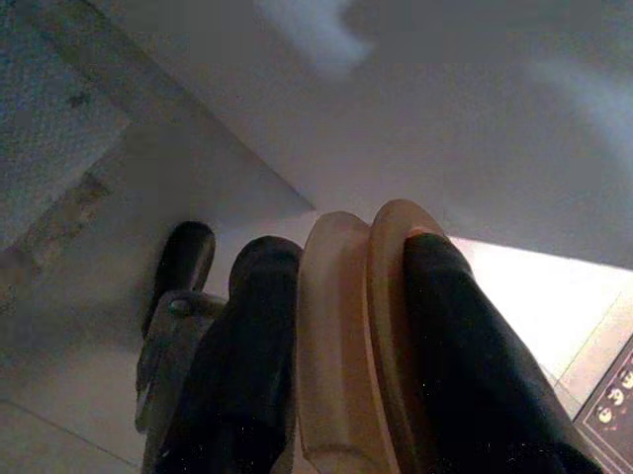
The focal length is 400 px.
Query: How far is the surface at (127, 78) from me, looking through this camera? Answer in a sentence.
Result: The surface at (127, 78) is at a depth of 537 mm.
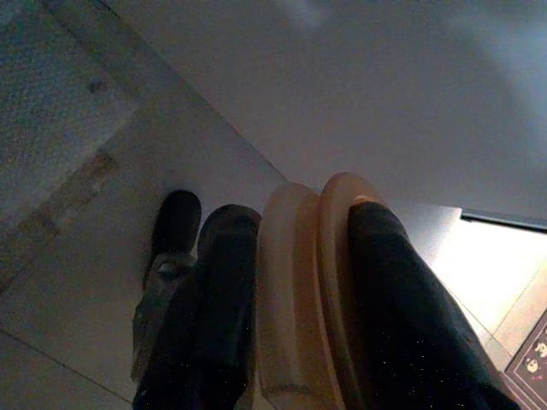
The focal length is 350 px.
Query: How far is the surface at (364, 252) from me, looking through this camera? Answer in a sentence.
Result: The surface at (364, 252) is at a depth of 72 mm.
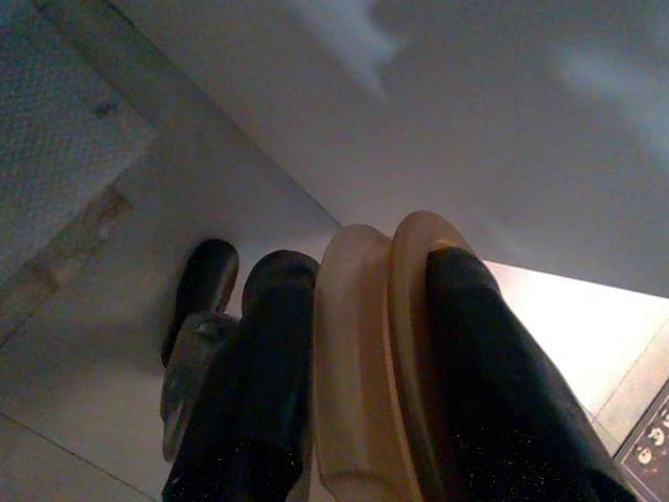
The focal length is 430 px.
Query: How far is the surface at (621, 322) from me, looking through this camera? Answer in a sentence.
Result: The surface at (621, 322) is at a depth of 856 mm.
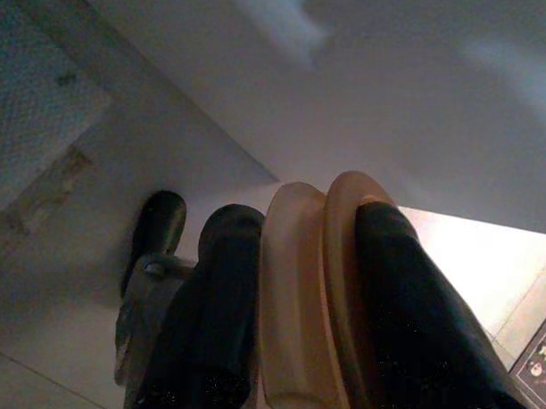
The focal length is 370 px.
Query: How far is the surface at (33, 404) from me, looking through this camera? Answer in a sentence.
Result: The surface at (33, 404) is at a depth of 583 mm.
